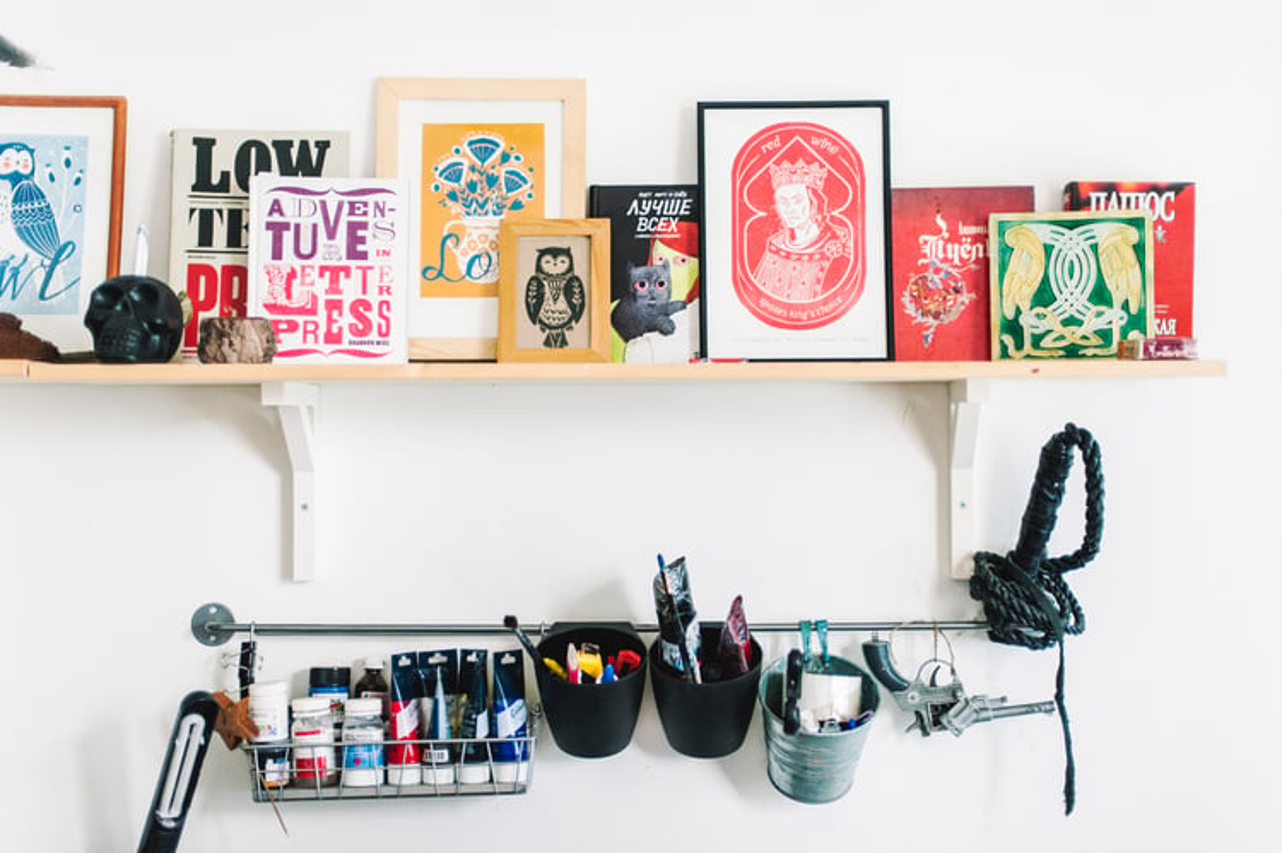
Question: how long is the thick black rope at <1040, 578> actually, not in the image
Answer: Somewhere around 41.5 centimetres.

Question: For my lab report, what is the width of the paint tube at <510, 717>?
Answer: Somewhere near 3.5 centimetres.

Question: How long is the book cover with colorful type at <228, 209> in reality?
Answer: Probably 26.7 centimetres.

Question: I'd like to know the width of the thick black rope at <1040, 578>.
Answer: Looks like 11.8 centimetres.

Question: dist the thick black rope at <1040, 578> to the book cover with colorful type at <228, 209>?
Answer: Somewhere around 97.9 centimetres.

